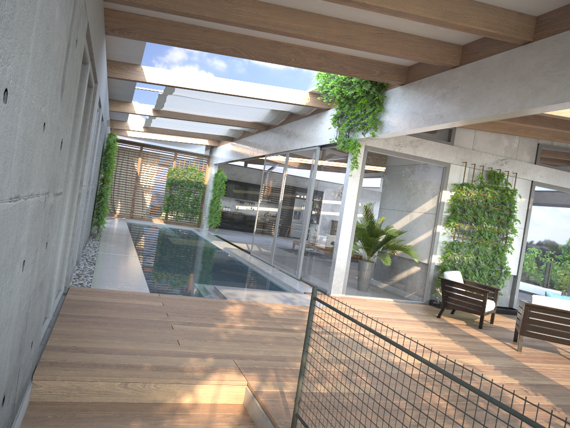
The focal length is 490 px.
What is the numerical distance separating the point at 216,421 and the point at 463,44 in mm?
5117

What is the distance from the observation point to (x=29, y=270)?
8.01ft

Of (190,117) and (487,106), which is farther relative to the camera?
(190,117)

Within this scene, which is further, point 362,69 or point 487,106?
point 362,69

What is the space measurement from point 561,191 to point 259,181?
602 inches

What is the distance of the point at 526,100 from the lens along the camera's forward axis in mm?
4959

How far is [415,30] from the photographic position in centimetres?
569

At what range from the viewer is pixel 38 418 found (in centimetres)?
310

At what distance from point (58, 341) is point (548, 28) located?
5347 millimetres

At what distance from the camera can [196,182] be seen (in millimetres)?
20904

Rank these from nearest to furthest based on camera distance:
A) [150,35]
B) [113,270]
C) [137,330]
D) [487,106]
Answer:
[137,330]
[487,106]
[150,35]
[113,270]

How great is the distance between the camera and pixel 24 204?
203 cm

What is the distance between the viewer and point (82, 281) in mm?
6567

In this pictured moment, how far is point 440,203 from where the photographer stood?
9151 millimetres

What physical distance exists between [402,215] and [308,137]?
284cm

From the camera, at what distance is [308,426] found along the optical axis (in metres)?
2.88

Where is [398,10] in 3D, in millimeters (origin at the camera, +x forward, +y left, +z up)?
(4498, -1037, 1849)

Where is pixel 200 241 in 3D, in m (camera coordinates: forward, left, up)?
(15.83, 2.70, -0.87)

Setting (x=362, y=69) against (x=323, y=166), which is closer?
(x=362, y=69)

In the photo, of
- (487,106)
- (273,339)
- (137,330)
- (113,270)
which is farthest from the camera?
(113,270)

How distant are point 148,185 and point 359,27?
16818 millimetres

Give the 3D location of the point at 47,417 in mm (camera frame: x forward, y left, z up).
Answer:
(3129, 1505, -1286)

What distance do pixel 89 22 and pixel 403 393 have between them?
3.81 meters
